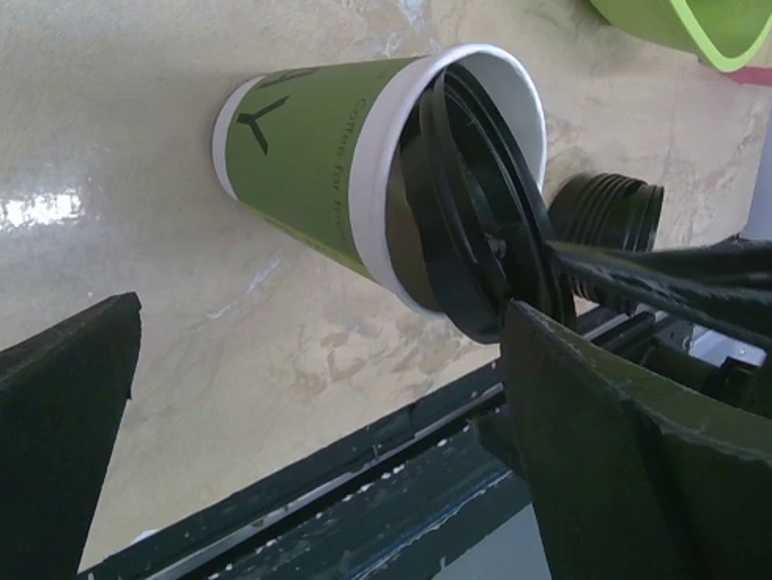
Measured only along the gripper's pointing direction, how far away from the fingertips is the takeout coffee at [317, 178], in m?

0.051 m

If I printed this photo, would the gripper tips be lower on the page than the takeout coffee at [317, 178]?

yes

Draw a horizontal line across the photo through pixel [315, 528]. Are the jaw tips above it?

yes

